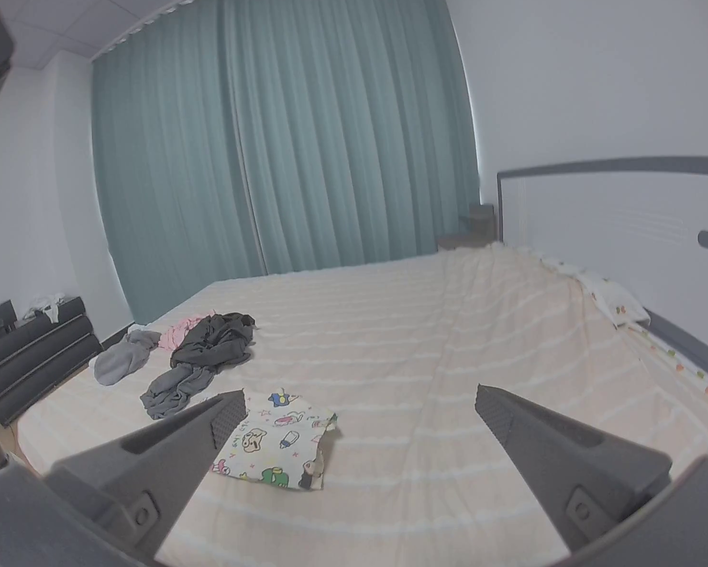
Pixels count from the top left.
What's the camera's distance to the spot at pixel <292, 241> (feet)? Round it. Looks like 6 feet.
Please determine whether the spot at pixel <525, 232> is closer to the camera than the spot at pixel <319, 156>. Yes.
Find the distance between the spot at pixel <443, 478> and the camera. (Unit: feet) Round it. The depth is 1 foot.
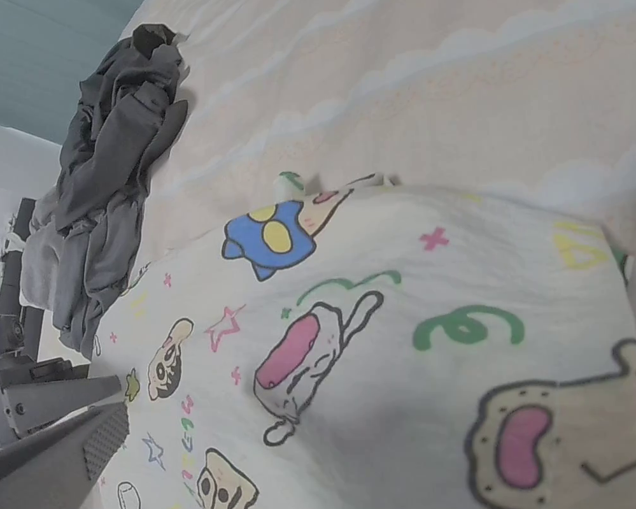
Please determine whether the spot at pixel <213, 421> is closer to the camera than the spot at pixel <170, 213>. Yes.
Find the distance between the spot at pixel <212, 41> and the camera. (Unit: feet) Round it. The depth is 1 foot.
